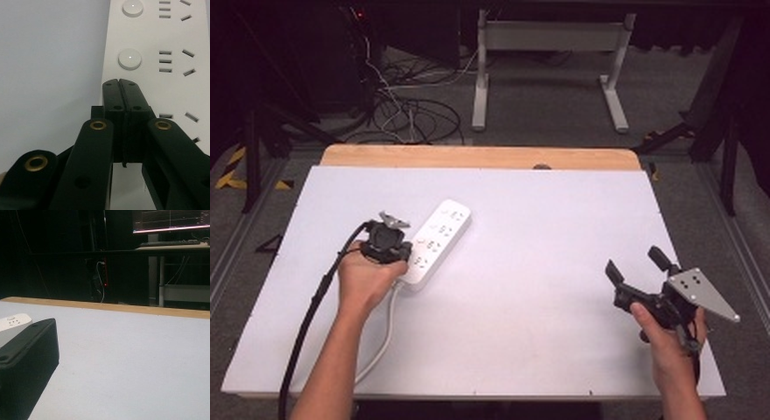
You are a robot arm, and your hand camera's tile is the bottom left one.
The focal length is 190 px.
**Question:** I need to know which of pixel (64, 278) and pixel (28, 253) is farther from the camera.
**Answer:** Pixel (64, 278).

**Question:** Can you tell if pixel (32, 269) is closer to the camera than pixel (160, 357)?
**Answer:** No.

**Question:** Which one is farther, camera-wise: pixel (58, 410) or pixel (139, 225)?
**Answer:** Pixel (139, 225).

